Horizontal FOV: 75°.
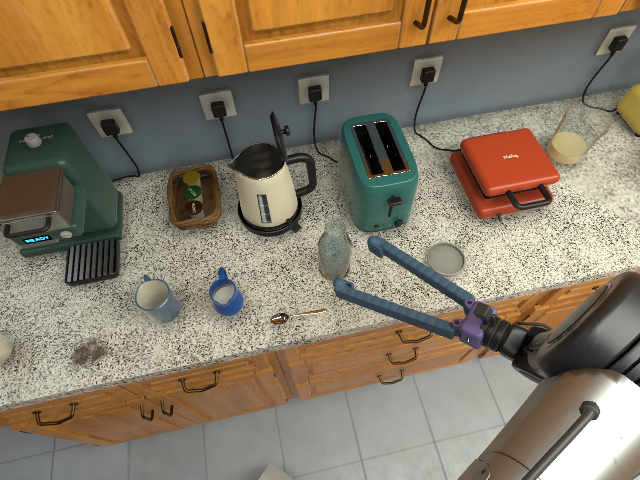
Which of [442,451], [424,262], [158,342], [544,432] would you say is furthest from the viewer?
[442,451]

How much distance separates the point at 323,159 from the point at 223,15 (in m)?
0.706

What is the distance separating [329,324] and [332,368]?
14.85 inches

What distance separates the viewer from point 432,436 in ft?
5.615

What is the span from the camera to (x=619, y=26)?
118.9 cm

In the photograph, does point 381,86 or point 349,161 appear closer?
point 349,161

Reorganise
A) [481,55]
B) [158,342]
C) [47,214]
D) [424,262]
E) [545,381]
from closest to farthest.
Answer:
[545,381], [47,214], [158,342], [424,262], [481,55]

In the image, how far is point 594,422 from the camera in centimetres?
30.7

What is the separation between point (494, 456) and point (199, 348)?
79.2 centimetres

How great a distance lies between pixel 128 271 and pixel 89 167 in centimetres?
27.8

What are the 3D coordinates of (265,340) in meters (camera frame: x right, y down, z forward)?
(-0.130, 0.240, 1.001)

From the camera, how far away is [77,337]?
3.324 feet

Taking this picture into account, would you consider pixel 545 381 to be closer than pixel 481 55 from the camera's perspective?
Yes

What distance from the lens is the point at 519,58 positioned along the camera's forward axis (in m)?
1.209

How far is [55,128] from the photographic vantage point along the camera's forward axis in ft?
3.134

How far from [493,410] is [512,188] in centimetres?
110.9

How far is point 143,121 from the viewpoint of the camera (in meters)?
1.113

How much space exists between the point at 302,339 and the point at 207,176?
569 millimetres

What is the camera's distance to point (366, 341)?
1.161 meters

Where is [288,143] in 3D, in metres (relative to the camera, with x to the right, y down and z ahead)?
(-0.098, -0.299, 1.298)

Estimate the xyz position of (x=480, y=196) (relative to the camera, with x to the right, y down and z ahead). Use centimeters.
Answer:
(43.8, -11.9, 114.3)

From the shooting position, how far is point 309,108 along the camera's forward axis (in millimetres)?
1198

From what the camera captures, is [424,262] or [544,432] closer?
[544,432]
